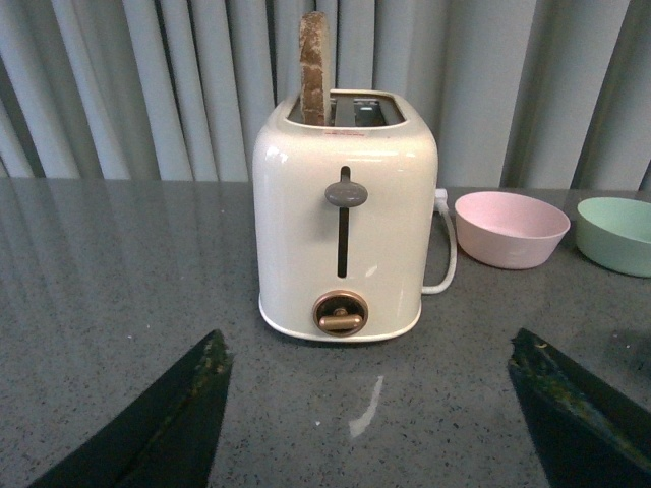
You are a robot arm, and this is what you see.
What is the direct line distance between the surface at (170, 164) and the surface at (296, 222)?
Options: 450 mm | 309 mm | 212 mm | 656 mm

450 mm

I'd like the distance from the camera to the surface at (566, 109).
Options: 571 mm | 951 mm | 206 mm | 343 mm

571 mm

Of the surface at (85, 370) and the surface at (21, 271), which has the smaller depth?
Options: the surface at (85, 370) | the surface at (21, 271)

the surface at (85, 370)

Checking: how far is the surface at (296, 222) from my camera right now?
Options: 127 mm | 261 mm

261 mm

